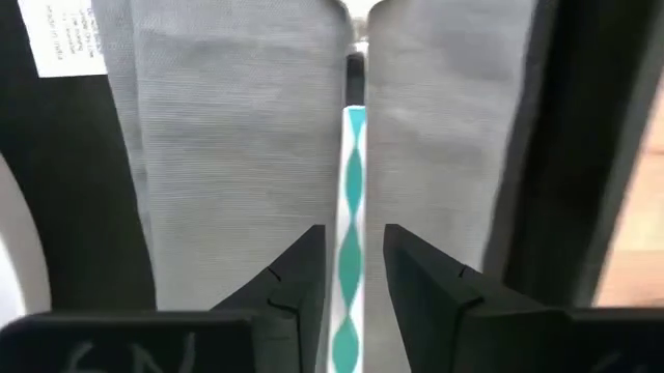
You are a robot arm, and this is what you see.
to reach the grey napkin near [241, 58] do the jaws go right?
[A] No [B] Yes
A

